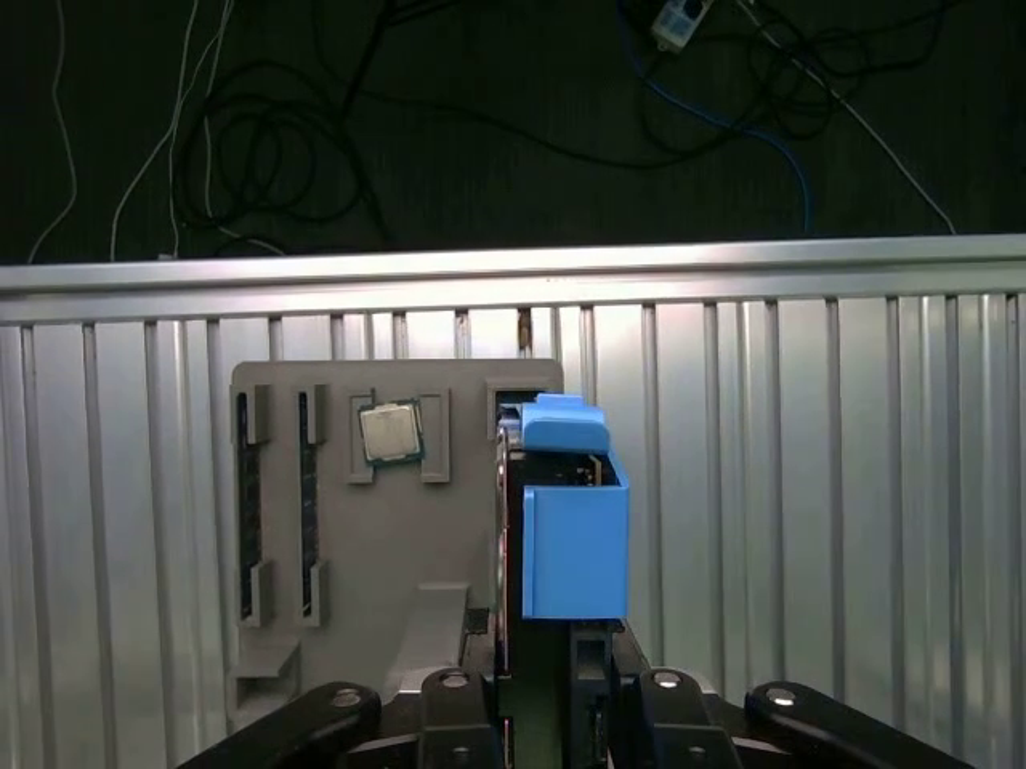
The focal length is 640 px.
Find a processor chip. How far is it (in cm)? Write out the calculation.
Location: (390, 425)
Endpoints: (388, 404), (394, 462)
Apparent size = sqrt((394 - 388)^2 + (462 - 404)^2) = 58 px
Actual size: about 3.5 cm
Depth = focal length * actual size / apparent size = 640 * 3.5 / 58 = 38.6 cm
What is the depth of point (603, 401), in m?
0.409
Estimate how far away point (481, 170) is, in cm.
124.5
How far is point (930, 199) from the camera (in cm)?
125.9
